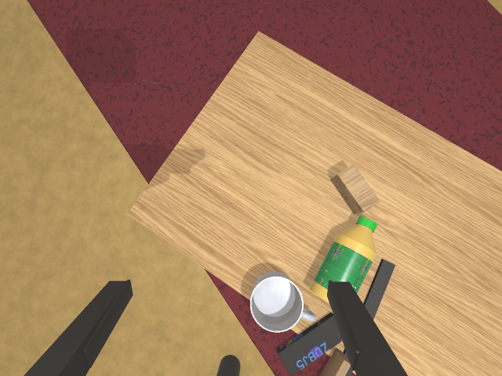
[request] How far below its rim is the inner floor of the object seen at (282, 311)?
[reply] Approximately 6.0 cm
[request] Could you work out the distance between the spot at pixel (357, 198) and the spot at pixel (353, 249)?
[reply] Approximately 8.0 cm
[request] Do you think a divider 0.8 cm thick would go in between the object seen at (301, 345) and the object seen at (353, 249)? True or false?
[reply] True
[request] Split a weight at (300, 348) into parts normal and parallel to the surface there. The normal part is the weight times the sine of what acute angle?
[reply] Approximately 90°
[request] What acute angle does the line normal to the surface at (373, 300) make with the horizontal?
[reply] Approximately 90°
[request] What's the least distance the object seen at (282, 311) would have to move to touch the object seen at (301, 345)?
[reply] Approximately 2.0 cm
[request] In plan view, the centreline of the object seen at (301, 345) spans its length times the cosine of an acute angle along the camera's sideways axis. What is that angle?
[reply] Approximately 33°
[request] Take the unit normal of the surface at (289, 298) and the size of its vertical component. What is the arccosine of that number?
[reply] Approximately 0°
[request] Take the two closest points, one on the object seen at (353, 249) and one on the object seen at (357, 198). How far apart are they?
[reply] Approximately 0.5 cm
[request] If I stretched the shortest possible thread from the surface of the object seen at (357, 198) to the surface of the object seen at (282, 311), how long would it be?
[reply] Approximately 15.4 cm
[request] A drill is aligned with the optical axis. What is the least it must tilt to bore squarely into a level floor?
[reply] Approximately 9°
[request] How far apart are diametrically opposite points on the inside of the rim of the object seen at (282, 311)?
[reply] Approximately 7.3 cm
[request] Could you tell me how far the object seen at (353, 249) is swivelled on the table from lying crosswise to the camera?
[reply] Approximately 60°
